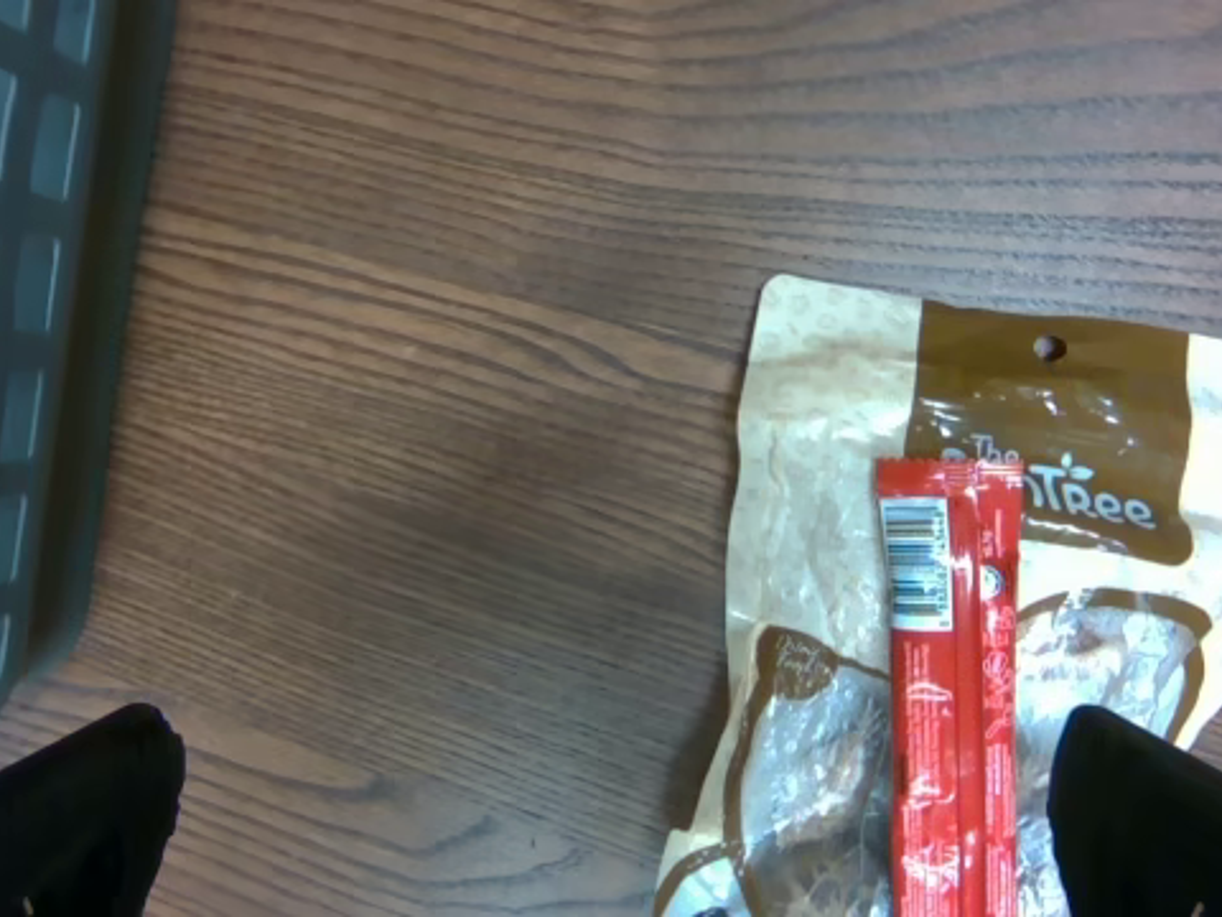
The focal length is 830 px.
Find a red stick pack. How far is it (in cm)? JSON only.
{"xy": [950, 500], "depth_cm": 20.3}
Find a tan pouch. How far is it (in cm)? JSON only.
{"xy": [1177, 431], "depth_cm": 21.1}
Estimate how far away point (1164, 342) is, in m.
0.220
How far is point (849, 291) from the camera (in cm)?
23.5
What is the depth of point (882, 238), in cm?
23.3
